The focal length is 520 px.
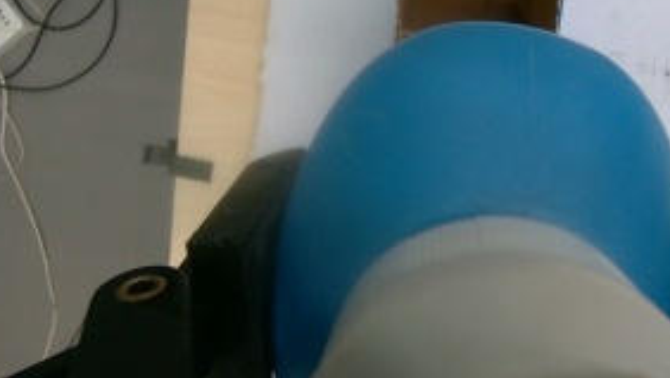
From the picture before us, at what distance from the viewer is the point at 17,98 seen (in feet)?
4.22

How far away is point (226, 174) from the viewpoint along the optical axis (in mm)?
535

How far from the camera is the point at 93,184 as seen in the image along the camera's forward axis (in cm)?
129.4

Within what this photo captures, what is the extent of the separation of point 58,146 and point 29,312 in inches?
16.48

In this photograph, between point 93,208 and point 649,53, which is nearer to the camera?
point 649,53

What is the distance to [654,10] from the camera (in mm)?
425

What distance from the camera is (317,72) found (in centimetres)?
48.7

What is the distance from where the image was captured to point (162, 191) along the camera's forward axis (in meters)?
1.27

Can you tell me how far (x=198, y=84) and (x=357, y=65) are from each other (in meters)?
0.16

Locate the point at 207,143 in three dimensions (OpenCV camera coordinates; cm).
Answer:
(-12.6, -4.6, 53.3)

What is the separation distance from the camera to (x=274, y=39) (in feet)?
1.61

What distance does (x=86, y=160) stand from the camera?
1.29m

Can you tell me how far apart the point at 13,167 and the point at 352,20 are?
45.51 inches

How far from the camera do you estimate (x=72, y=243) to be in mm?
1325

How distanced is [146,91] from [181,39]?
0.15 m

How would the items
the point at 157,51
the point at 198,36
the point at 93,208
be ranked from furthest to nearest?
the point at 93,208 > the point at 157,51 > the point at 198,36

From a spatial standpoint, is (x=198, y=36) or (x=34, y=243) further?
(x=34, y=243)

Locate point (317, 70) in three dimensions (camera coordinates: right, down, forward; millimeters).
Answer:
(-16, -113, 487)

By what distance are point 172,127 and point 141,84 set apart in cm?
12.1

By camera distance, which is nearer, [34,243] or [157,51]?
[157,51]

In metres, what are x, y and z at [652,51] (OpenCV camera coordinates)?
(0.289, -0.125, 0.432)

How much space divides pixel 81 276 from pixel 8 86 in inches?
18.93

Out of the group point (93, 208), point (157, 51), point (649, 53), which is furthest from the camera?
point (93, 208)
